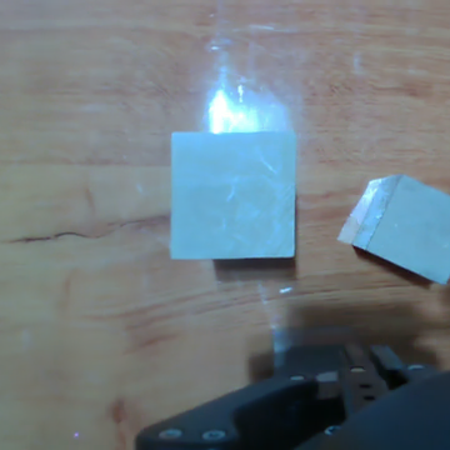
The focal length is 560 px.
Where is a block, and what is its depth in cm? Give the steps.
Position in the image: (234, 168)
Edges: (233, 133), (233, 258)
Size in pixels = 258 - 133 = 125 px
True size ~ 5.7 cm
Depth = focal length * true size / size in pixels = 560 * 5.7 / 125 = 25.5 cm
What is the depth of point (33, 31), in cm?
43.0
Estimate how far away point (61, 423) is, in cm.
44.0
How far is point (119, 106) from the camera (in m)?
0.433
